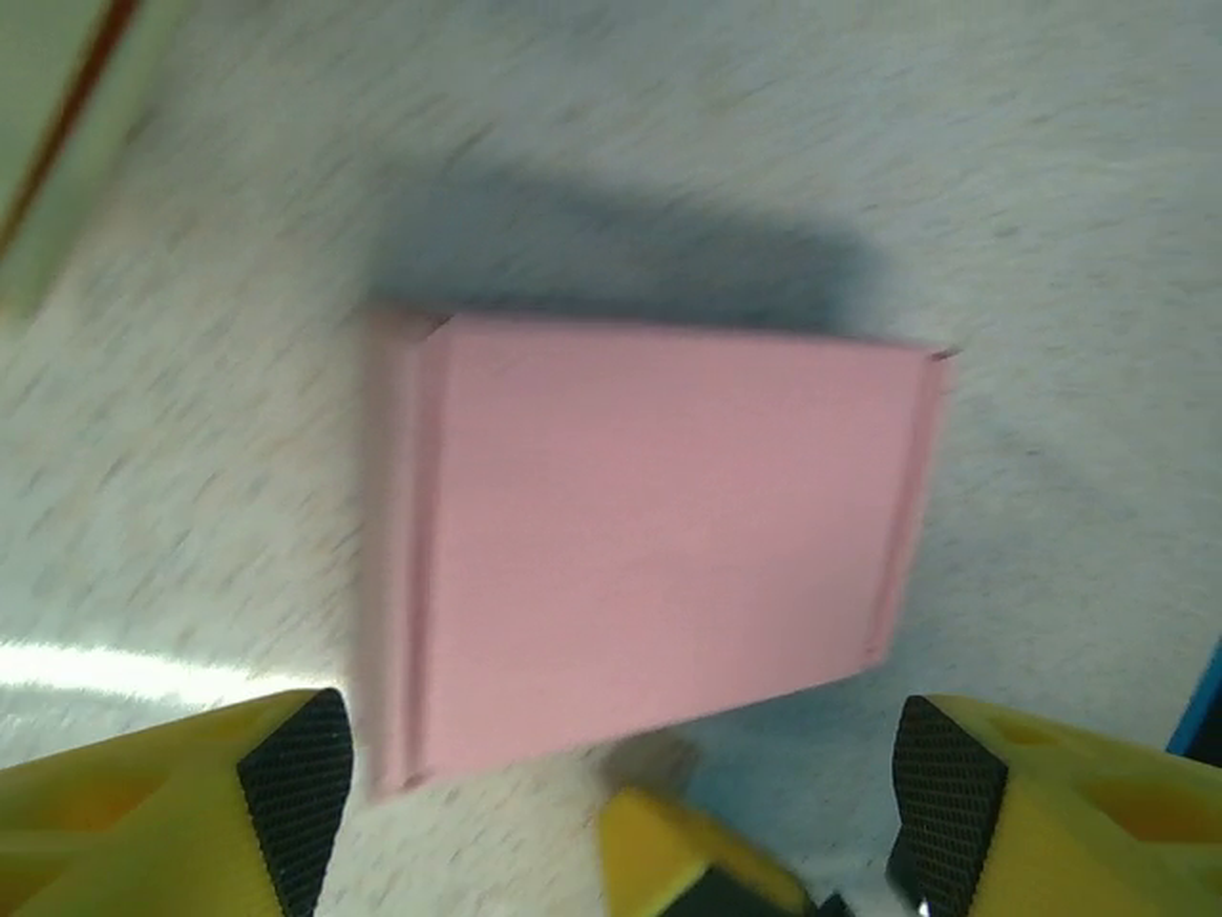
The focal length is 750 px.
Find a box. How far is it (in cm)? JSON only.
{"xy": [650, 554], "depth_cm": 17.7}
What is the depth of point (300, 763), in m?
0.080
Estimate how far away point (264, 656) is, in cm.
18.0
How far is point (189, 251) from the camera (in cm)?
15.0
